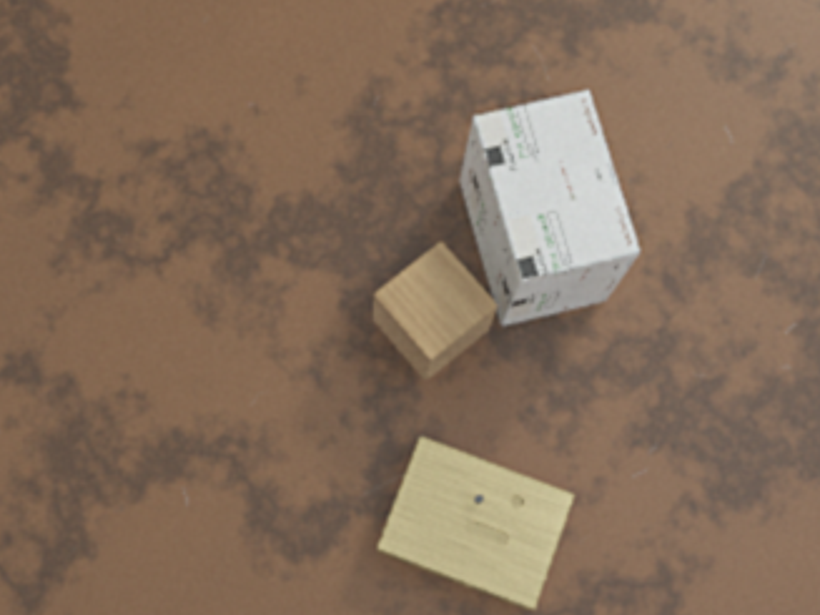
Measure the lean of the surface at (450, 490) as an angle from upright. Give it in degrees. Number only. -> 90
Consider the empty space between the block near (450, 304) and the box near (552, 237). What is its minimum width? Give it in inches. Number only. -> 0.3
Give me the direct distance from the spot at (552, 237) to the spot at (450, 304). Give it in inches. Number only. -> 2.4
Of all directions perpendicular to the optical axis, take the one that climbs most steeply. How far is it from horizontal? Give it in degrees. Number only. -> 18
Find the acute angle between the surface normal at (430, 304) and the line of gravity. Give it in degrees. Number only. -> 0
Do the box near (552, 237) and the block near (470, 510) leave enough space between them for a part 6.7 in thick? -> no
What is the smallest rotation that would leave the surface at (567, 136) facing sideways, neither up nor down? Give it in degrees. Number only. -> 90
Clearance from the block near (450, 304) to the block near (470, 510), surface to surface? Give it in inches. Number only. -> 1.4
